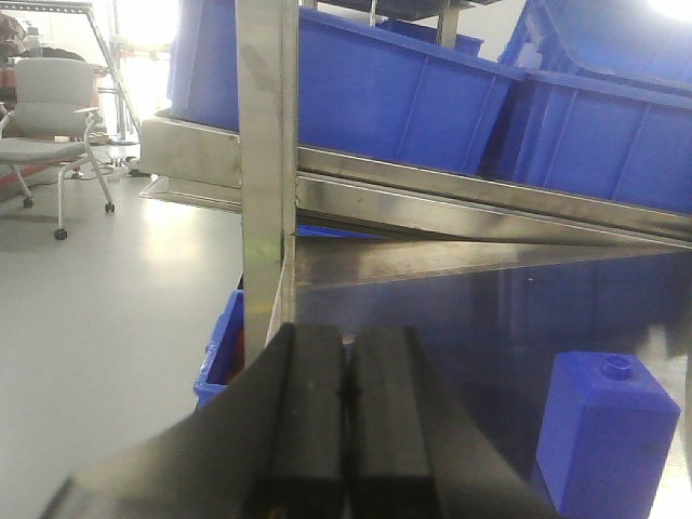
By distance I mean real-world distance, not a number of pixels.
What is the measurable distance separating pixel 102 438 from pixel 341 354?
57.93 inches

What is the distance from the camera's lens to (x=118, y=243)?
2.58 meters

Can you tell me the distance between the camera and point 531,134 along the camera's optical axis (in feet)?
2.33

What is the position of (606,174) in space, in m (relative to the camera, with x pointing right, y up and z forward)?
(0.366, 0.082, 0.721)

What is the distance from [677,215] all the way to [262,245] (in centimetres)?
55.0

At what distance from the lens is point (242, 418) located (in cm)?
8.0

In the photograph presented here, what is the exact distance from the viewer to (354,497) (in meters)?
0.07

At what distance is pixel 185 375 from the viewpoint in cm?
161.8

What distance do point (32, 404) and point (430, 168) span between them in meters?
1.34

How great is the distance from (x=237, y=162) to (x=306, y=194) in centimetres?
9.4

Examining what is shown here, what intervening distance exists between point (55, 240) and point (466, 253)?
8.104 ft

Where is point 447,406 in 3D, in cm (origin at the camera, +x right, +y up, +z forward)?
(1.8, -2.7, 8.7)

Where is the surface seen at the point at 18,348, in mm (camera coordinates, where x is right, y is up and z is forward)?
(-1003, -361, 1720)

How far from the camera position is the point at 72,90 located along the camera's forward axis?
284.7 centimetres

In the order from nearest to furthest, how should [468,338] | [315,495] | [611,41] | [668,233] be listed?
[315,495] < [468,338] < [668,233] < [611,41]

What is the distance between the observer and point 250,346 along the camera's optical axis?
2.148 feet

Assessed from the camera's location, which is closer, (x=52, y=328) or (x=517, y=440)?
(x=517, y=440)

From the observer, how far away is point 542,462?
294 millimetres

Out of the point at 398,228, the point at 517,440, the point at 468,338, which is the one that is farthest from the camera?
the point at 398,228

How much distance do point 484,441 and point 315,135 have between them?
0.66m

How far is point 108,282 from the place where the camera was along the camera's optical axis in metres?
2.18

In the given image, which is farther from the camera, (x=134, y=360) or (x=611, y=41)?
(x=134, y=360)

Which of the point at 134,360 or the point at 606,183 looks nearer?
the point at 606,183
